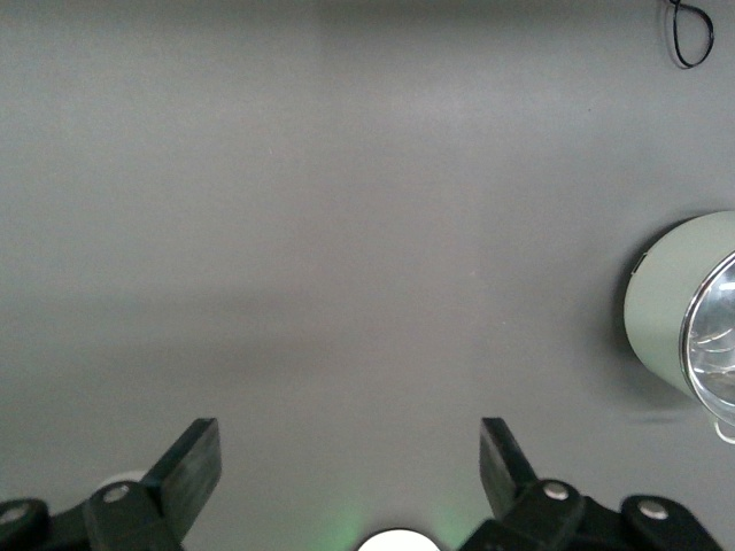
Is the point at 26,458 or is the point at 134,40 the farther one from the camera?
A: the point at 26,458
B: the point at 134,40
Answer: A: the point at 26,458
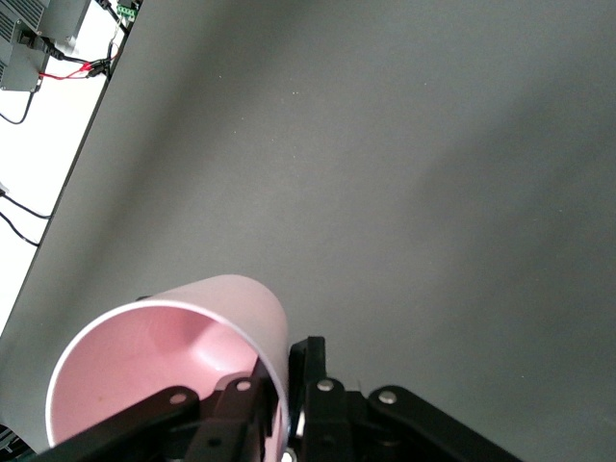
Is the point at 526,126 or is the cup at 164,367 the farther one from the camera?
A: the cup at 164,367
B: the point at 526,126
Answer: B: the point at 526,126
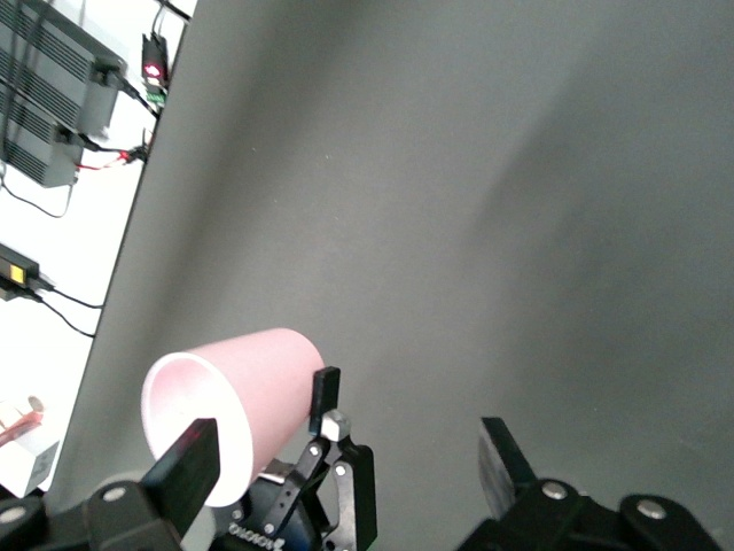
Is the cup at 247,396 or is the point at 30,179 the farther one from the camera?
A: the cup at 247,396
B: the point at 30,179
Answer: B: the point at 30,179
